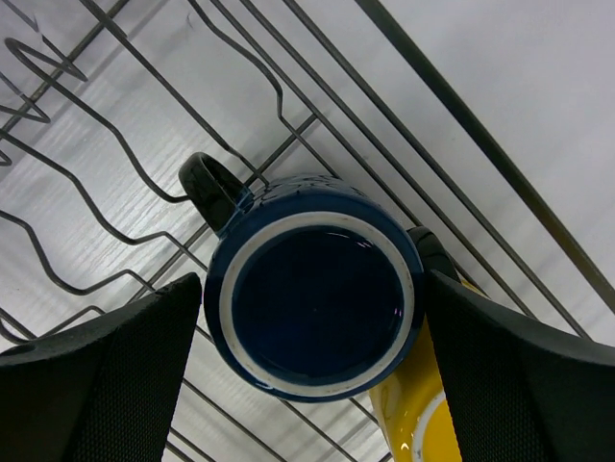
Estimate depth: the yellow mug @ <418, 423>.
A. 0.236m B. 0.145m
B
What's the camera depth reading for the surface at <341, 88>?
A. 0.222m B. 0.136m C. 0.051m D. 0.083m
A
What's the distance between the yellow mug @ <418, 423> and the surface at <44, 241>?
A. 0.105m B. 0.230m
B
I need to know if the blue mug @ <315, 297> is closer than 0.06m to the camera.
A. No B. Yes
A
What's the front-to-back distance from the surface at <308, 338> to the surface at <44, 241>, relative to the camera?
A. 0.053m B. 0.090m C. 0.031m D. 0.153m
B
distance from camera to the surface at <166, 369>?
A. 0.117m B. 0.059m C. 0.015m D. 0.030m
A
